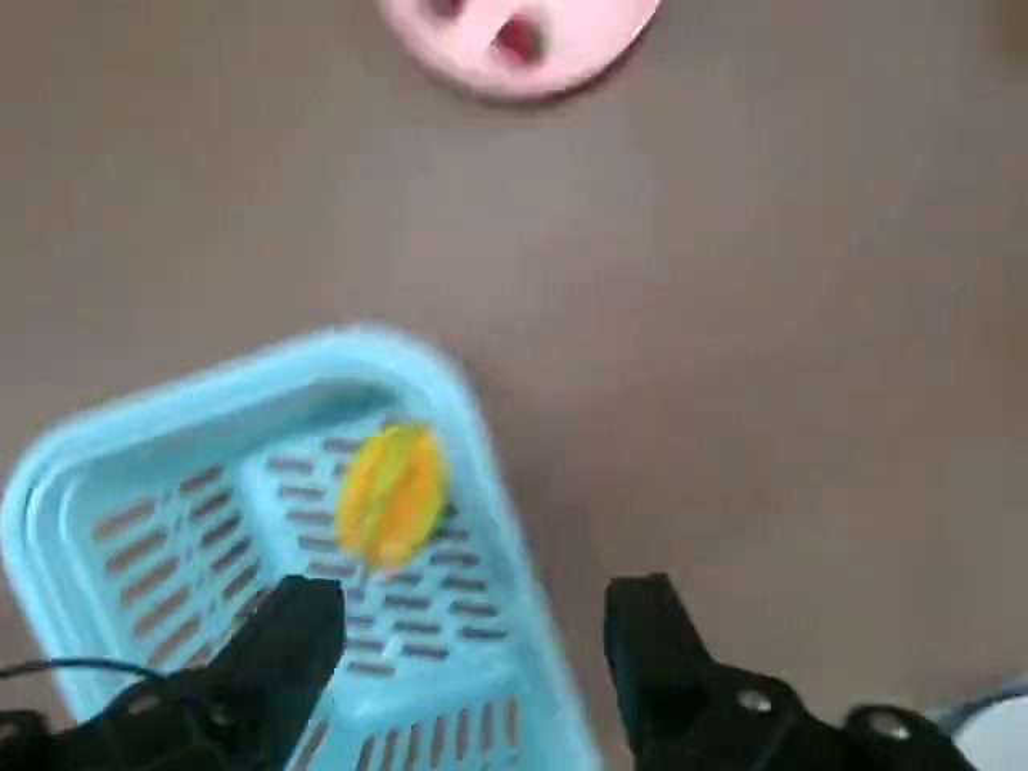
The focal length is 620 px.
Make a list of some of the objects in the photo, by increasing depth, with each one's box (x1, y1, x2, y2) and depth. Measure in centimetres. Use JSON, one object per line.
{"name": "light blue plastic basket", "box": [0, 328, 601, 771], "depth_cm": 35.1}
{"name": "pink plate", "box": [377, 0, 660, 100], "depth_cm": 41.7}

